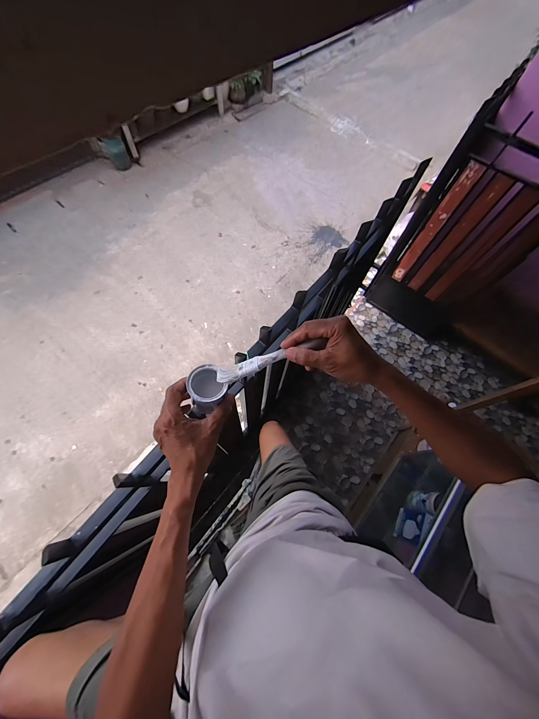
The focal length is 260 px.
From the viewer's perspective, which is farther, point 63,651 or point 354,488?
point 354,488

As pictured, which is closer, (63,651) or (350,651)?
(350,651)

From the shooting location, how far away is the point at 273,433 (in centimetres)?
77.3

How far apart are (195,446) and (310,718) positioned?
0.792 ft

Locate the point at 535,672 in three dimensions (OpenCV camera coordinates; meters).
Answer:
(0.167, 0.196, 0.166)

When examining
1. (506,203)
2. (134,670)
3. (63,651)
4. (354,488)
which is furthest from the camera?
(354,488)

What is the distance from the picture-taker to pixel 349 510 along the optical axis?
6.787 ft

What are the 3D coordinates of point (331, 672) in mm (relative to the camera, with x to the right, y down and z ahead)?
(49, 244, 206)

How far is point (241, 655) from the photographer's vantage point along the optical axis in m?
0.257

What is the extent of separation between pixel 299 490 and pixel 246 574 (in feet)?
0.702

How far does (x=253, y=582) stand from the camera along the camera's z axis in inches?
13.06

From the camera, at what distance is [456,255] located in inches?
85.41

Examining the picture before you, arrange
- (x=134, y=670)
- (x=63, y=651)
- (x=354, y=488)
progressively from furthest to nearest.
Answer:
(x=354, y=488) → (x=63, y=651) → (x=134, y=670)

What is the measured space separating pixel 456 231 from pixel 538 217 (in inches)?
18.55

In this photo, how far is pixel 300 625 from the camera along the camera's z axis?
0.260m

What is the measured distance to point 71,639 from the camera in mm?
478

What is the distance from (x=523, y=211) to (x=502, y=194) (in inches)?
6.62

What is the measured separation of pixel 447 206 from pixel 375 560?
2.387 metres

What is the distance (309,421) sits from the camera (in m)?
2.431

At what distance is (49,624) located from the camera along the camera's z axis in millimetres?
635

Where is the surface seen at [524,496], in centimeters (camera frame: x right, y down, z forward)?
(27.1, 14.6, 28.2)

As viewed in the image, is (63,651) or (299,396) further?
(299,396)

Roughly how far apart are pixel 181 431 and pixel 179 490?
0.231 feet
